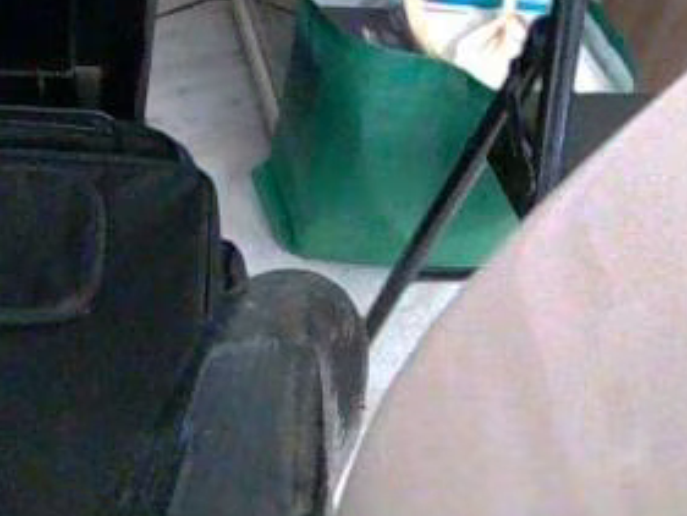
How far away does the surface at (507, 3) sit from the point where this was shot? Tell me briefly.
It's 112.9 cm away.
Depth of the surface at (477, 59) from the viewer? Tell me briefly.
104.1 cm.
Which is nearer in depth, the surface at (595, 172) or the surface at (512, 140)? Tell me briefly.
The surface at (595, 172) sits closer.
please estimate depth for the surface at (448, 121)
Tell me briefly.
Maybe 101.6 cm.
Let me know whether the surface at (50, 113) is farther from the camera than 200 cm. Yes or no?
no
